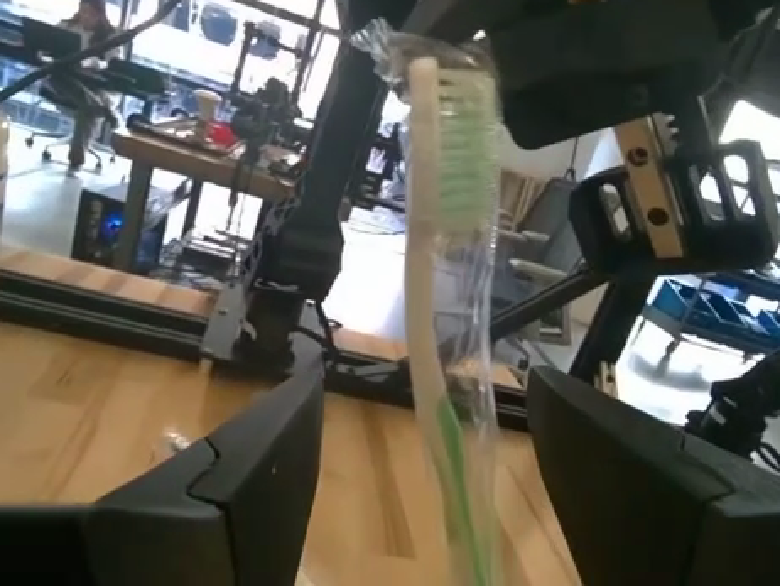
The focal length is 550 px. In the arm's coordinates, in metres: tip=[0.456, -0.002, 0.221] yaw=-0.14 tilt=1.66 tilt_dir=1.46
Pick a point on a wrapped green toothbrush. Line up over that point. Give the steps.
Wrapped green toothbrush: at (449, 299)
Spot straight below the gripper: (432, 382)
Gap right in the image ≈ -0.003 m
Gap up in the image ≈ -0.003 m
Image right, in the arm's axes = (cos(yaw), sin(yaw)) = (cos(-0.14), sin(-0.14)) = (0.990, -0.140)
Image up, in the arm's axes = (-sin(yaw), cos(yaw)) = (0.140, 0.990)
Move = gap right × image right + gap up × image up = -0.003 × (0.990, -0.140) + (-0.003) × (0.140, 0.990) = (-0.003, -0.003) m
Goal = tip + move = (0.456, -0.002) + (-0.003, -0.003) = (0.453, -0.005) m
Distance to move = √((-0.003)² + (-0.003)²) = 0.004 m
Lined up already (within 0.02 m)? 0.004 < 0.02, so yes
